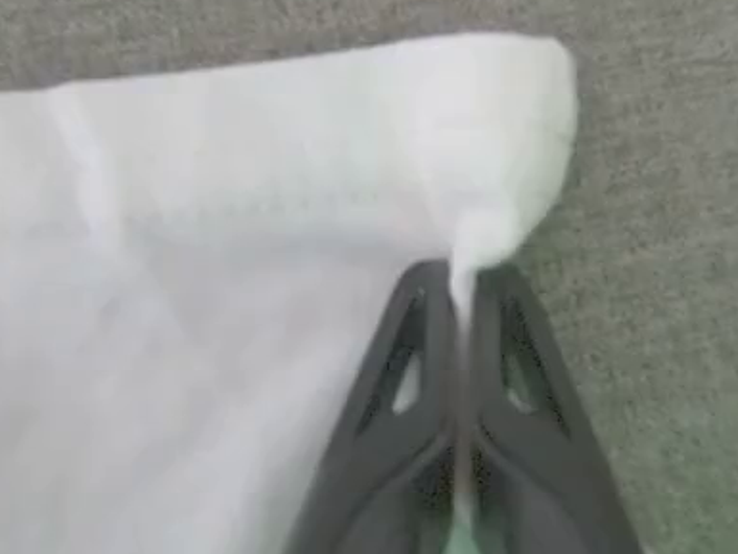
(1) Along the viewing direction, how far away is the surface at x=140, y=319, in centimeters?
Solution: 10.1
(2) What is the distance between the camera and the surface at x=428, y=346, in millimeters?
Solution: 90
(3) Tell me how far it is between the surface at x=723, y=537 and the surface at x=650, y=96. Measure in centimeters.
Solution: 4.7
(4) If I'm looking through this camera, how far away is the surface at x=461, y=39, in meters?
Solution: 0.102
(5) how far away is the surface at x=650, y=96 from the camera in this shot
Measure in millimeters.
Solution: 103
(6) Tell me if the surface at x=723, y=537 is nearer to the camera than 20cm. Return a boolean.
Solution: true
